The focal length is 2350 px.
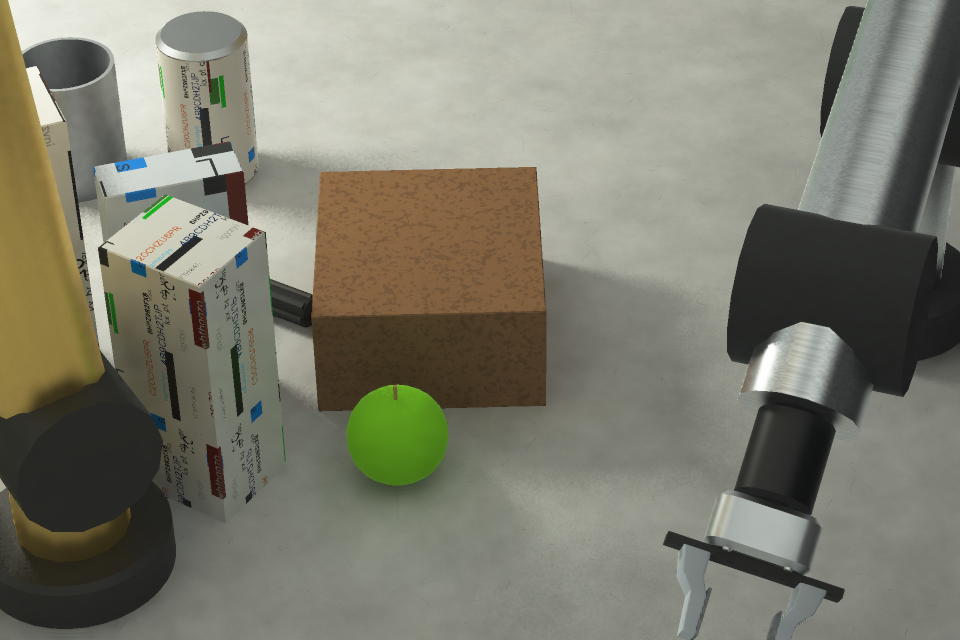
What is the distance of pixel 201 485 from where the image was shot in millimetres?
1452

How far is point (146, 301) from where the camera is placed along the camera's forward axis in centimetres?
138.2

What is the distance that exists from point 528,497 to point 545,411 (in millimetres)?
84

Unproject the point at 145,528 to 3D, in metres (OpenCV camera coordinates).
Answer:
(-0.200, 0.125, 1.408)

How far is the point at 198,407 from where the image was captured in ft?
4.627

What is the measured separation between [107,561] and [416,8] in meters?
0.712

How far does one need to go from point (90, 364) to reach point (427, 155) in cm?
51.6

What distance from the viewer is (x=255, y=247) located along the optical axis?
1385 millimetres

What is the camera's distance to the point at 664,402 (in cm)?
154.7

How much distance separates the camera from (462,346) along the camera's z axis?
1513 millimetres

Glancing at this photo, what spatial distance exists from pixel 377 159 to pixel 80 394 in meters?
0.511

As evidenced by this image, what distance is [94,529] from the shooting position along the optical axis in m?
1.378

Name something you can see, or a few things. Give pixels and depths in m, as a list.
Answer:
- box [430,287]: 1.518 m

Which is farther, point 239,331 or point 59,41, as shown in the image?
point 59,41

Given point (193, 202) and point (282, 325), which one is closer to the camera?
point (193, 202)

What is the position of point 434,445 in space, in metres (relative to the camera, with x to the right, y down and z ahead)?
(-0.028, 0.078, 1.459)

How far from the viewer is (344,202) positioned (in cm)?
159.5
